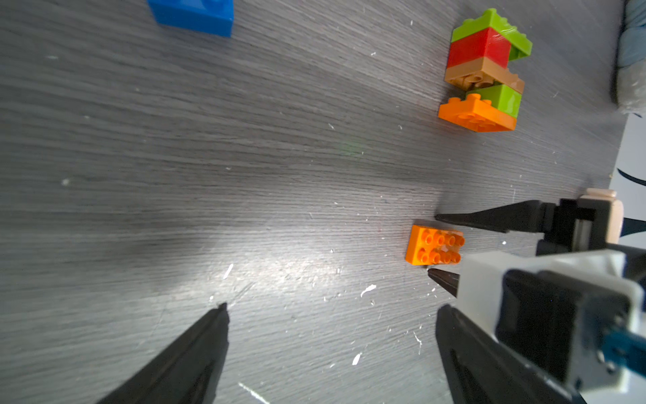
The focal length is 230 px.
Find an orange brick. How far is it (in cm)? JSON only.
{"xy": [472, 112], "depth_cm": 17.7}
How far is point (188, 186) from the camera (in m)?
0.117
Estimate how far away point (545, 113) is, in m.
0.284
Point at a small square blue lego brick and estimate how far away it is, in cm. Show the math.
Pixel: (207, 15)
Edge pixels: (155, 18), (233, 18)
Apparent size = 233 − 155 = 78 px
True size ≈ 3.4 cm
Depth = focal length × true size / apparent size = 230 × 3.4 / 78 = 10.0 cm
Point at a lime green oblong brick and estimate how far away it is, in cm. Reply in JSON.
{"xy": [492, 20], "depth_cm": 16.3}
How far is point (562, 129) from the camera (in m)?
0.314
